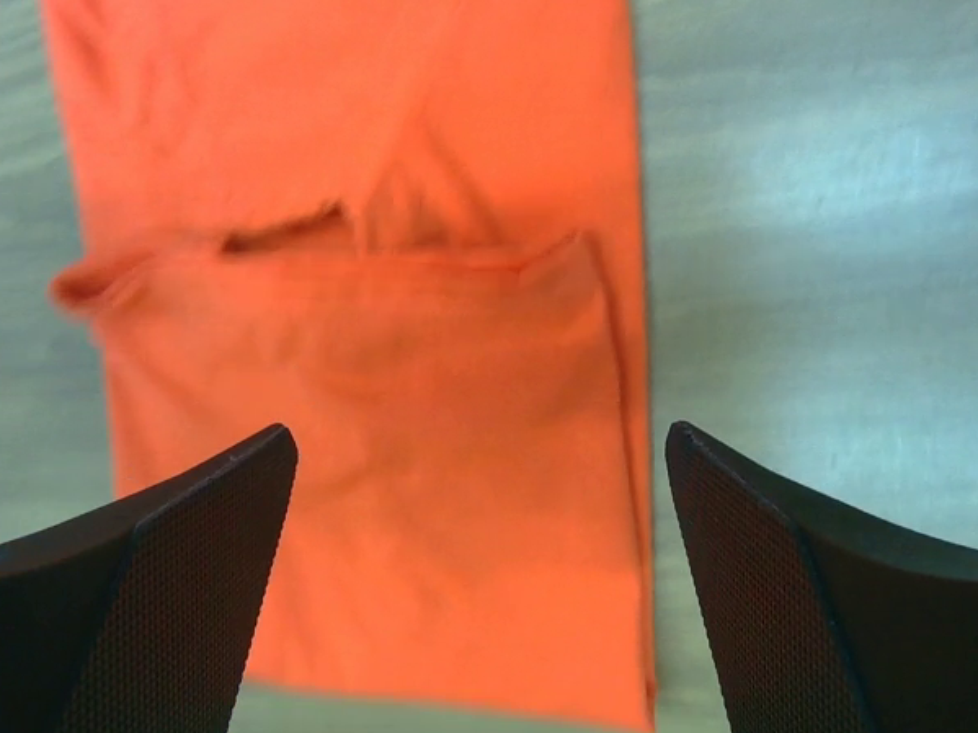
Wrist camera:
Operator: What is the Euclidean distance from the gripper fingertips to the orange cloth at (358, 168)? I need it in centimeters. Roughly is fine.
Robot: 13
